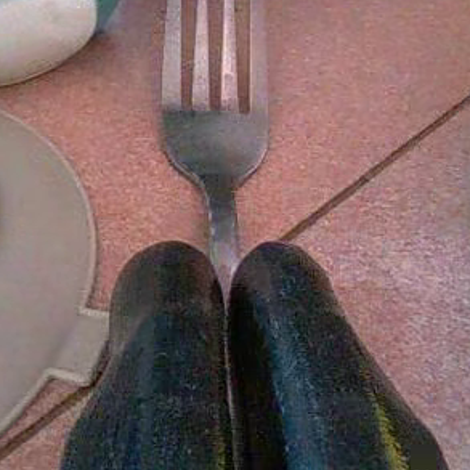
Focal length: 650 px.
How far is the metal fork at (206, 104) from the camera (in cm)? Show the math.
Real size ≈ 2.4 cm
Edge pixels: (162, 104), (267, 104)
Apparent size = 267 - 162 = 105 px
Distance from the camera = focal length × real size / apparent size = 650 × 2.4 / 105 = 14.9 cm
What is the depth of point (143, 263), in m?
0.102
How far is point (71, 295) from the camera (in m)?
0.111
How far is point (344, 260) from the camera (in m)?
0.124
